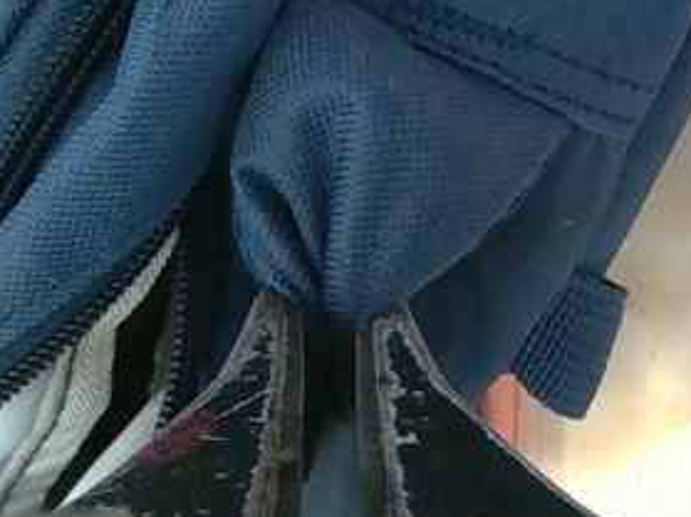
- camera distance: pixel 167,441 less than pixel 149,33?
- Yes
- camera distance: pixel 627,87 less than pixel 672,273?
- Yes
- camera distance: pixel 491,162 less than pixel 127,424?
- Yes
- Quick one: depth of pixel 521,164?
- Approx. 13.6 cm
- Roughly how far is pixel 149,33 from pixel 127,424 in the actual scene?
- Approx. 6.0 cm
